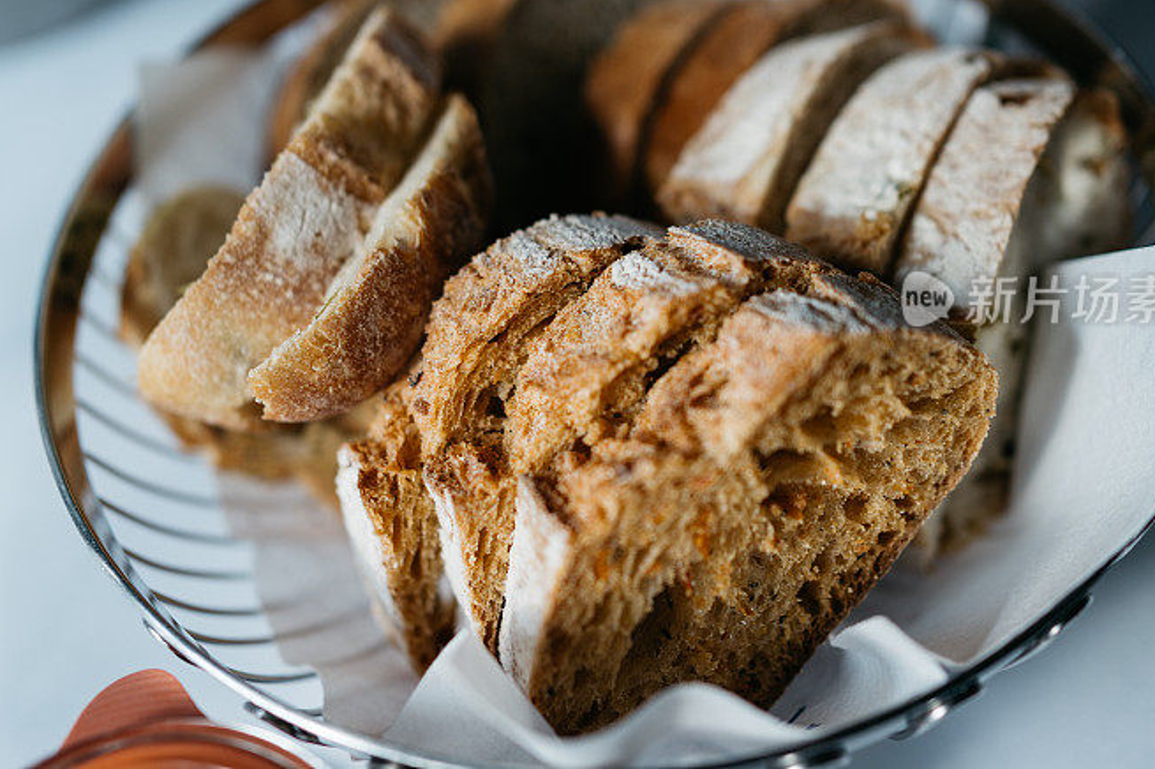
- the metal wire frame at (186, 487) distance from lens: 36.2 cm
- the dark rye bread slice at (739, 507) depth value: 26.6 cm
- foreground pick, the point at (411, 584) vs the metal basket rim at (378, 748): the metal basket rim at (378, 748)
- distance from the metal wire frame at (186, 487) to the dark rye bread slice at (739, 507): 16.2 cm
